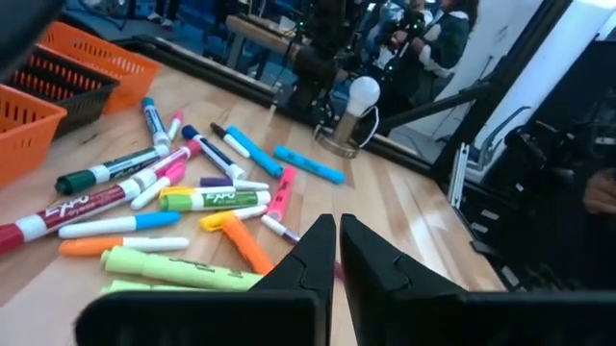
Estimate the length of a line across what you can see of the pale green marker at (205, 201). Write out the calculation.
Real size ≈ 11.6 cm
Opposite edges: (161, 203), (269, 199)
Size in pixels = √((269 − 161)² + (203 − 199)²) = 108 px
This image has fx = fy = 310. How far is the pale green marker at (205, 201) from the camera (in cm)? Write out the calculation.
Distance from the camera = focal length × real size / size in pixels = 310 × 11.6 / 108 = 33.3 cm
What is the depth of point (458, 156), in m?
0.687
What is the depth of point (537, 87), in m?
2.692
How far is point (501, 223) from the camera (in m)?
0.770
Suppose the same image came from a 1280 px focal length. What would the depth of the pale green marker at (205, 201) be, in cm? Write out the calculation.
Distance from the camera = focal length × real size / size in pixels = 1280 × 11.6 / 108 = 137.5 cm
